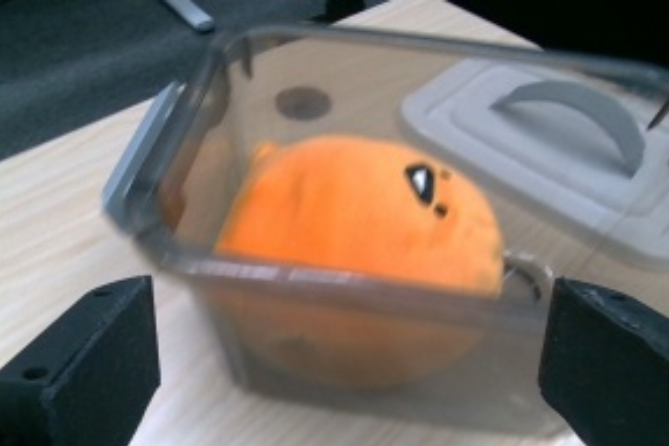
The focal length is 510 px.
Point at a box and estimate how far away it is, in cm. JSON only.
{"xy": [597, 145], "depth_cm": 27.1}
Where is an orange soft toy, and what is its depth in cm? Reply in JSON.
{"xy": [350, 204], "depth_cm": 21.0}
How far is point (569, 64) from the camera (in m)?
0.246
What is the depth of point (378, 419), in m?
0.267
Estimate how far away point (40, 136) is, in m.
1.351
